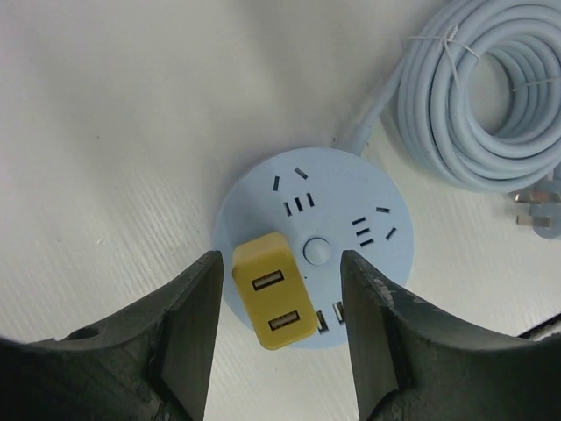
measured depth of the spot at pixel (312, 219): 7.6 inches.
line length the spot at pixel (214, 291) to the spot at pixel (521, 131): 7.7 inches.
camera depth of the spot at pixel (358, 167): 7.7 inches.
